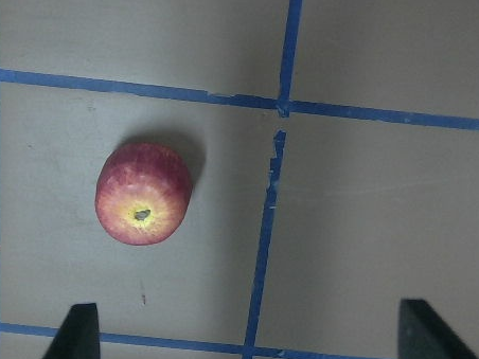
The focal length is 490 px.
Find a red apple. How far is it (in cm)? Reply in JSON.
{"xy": [144, 186], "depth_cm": 35.9}
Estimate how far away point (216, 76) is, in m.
0.401
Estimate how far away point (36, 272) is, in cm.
44.9
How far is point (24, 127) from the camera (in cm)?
41.4
